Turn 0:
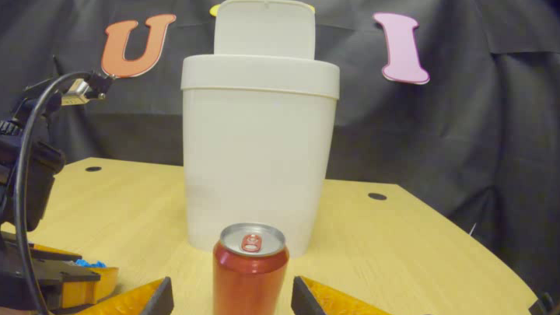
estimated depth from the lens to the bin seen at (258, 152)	297 millimeters
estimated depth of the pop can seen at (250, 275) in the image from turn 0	166 millimeters
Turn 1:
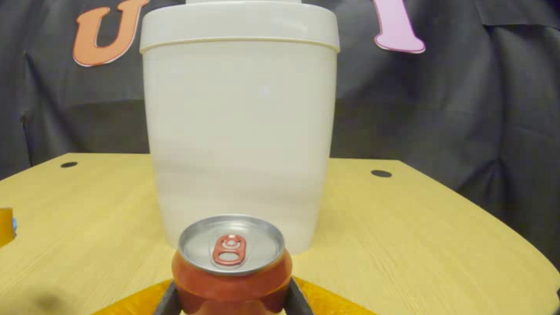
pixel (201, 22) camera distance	183 millimeters
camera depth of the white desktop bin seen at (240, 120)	220 millimeters
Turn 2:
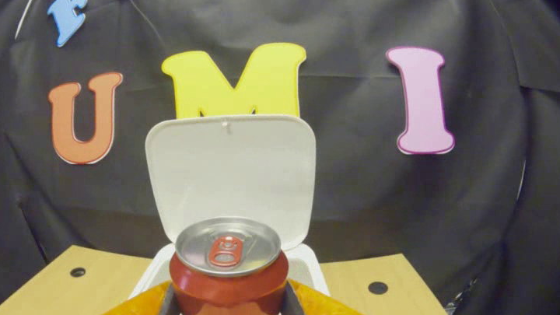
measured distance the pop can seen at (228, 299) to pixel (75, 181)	787 millimeters
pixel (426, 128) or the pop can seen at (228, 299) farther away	Pixel (426, 128)
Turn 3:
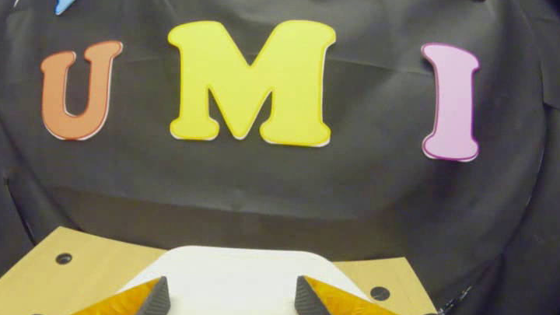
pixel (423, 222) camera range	580 millimeters
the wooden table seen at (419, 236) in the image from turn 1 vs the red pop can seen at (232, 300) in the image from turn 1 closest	The red pop can
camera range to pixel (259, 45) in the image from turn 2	548 millimeters
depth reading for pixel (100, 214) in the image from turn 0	372 millimeters
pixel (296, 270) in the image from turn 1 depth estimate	249 millimeters
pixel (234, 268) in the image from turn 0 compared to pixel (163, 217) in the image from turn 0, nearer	Pixel (234, 268) in the image from turn 0
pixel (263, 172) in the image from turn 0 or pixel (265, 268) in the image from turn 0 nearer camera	Pixel (265, 268) in the image from turn 0
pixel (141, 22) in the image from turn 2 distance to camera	525 millimeters
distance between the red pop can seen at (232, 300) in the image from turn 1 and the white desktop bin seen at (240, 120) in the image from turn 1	169 millimeters
